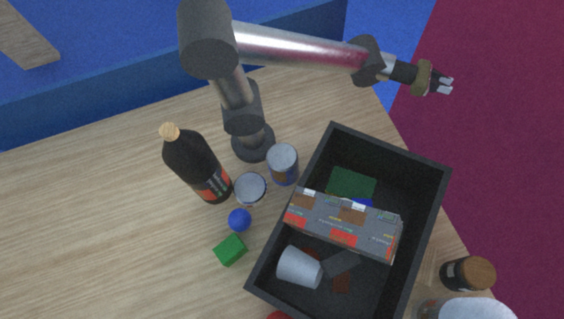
distance the ball @ (239, 220) and the box @ (345, 224)
In m, please. Reply in plain English.
Answer:
The estimated distance from the box @ (345, 224) to the ball @ (239, 220) is 0.274 m.
what is distance of the ball @ (239, 220) to the camera
In m, please. Reply in plain English.
Answer:
The ball @ (239, 220) has a depth from the camera of 0.723 m.
Please report the distance between the lens and the block @ (230, 250). In m, please. Reply in plain English.
Answer:
The camera is separated from the block @ (230, 250) by 0.697 m.
Looking at this photo, what's the depth of point (185, 57) in m? Reply in plain English.
Answer:
From the viewpoint of this photo, point (185, 57) is 0.472 m away.
How far back from the lens is the box @ (345, 224) in m? Reply in plain English.
Answer:
The depth of the box @ (345, 224) is 0.545 m.
